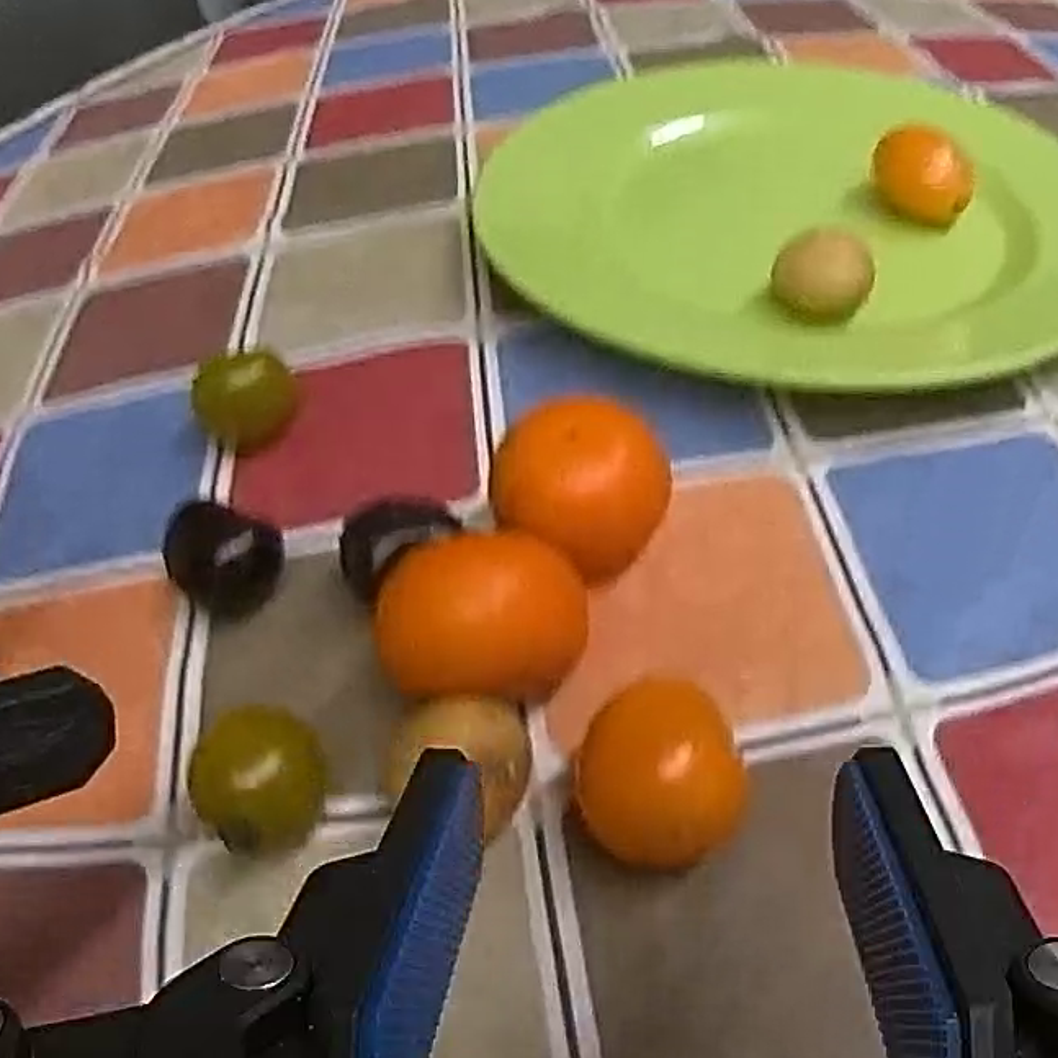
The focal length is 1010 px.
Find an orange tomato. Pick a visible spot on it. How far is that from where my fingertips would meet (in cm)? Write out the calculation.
Where the fingertips would meet: at (666, 780), depth: about 12.9 cm
Orange tomato: at (656, 789), depth: about 16.3 cm
Forward = object depth - fingertip depth = 16.3 - 12.9 = 3.4 cm
Right of the fingertips: about -0.1 cm
Down from the fingertips: about 1.1 cm
Total distance = sqrt(forward^2 + right^2 + down^2) = sqrt(3.4^2 + (-0.1)^2 + 1.1^2) = 3.6 cm
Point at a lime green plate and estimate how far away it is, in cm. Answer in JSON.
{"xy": [638, 213], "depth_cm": 33.4}
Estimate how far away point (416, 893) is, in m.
0.091
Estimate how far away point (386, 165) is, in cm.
37.9
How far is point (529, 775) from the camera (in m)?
0.191
